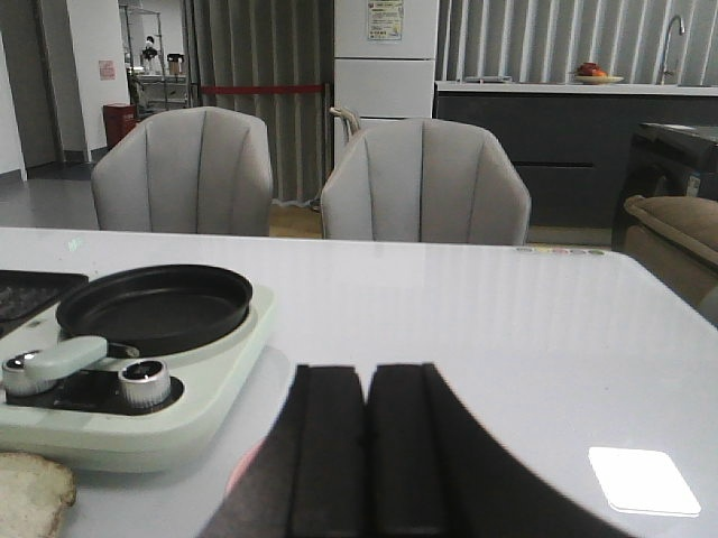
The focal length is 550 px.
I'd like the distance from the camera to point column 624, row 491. 39.3 cm
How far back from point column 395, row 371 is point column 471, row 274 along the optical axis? 68.2 cm
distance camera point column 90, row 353 37.9 cm
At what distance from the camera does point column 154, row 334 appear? 48.4 cm
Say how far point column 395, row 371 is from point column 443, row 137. 127.0 cm
